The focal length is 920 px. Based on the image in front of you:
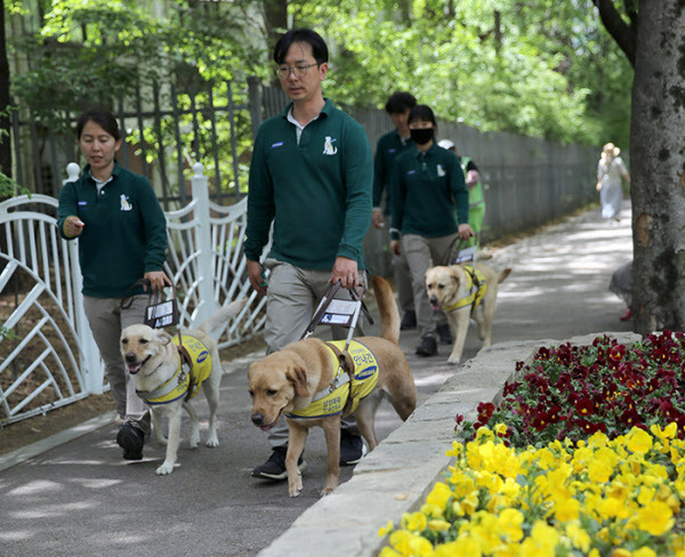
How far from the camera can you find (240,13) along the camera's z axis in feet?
51.7

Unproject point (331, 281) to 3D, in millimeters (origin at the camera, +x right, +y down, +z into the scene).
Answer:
(-55, 14, 4648)

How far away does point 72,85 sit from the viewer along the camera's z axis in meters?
11.6

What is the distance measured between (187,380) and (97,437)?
1153 millimetres

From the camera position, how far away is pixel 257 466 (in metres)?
5.27

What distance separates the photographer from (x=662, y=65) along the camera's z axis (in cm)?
715

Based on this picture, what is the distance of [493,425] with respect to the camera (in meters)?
4.11

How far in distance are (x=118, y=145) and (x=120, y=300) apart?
970 mm

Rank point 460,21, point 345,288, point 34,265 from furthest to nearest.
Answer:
point 460,21
point 34,265
point 345,288

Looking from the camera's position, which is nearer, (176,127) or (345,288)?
(345,288)

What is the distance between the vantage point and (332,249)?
16.3ft

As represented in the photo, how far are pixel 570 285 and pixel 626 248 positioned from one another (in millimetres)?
5783

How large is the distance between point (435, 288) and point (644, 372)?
325cm

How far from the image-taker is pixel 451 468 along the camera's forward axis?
3248 mm

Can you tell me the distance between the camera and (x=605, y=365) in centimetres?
525

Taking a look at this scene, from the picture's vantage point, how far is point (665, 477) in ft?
10.3

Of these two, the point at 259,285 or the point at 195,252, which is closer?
the point at 259,285

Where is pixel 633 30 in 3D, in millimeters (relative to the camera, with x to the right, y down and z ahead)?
(2536, -2167, 8016)

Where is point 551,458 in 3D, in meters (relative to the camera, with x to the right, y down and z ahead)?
(0.75, 0.64, 3.29)

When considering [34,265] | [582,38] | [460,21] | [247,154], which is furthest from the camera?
[582,38]

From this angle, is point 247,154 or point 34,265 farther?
point 247,154

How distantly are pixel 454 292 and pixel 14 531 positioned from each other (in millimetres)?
4688

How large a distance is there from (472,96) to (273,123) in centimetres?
2117
